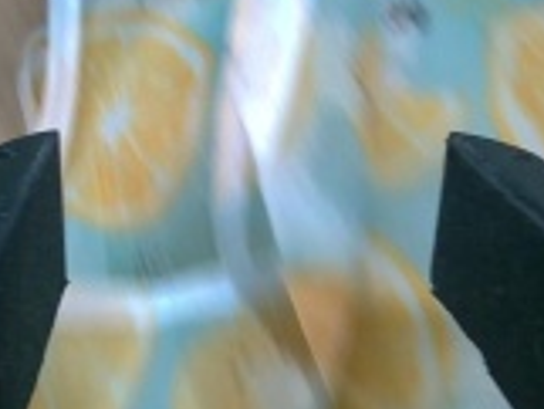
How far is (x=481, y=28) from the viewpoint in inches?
11.40

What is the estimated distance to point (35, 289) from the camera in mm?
86

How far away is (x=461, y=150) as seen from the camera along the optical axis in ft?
0.330

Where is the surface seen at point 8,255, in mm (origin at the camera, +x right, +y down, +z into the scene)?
(-28, 5, 75)

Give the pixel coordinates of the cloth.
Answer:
(417,21)

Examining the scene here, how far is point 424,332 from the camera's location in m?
0.225

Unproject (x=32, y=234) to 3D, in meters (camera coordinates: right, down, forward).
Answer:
(-0.028, 0.004, 0.085)

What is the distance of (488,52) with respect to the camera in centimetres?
28.4

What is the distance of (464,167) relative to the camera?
99 millimetres

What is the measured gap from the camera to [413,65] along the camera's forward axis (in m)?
0.274

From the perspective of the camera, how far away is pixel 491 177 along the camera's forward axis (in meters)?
0.093
